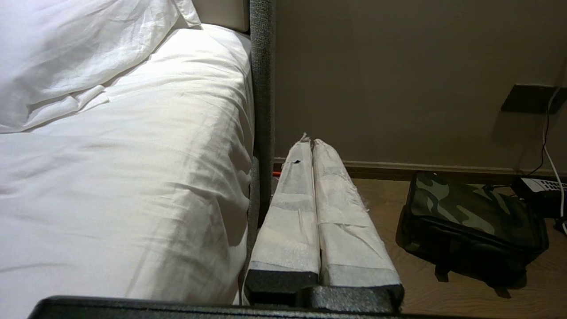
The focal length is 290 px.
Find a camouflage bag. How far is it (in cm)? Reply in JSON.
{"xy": [469, 228], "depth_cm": 74.8}
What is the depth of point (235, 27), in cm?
62.8
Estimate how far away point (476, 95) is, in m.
0.896
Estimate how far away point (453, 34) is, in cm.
78.6
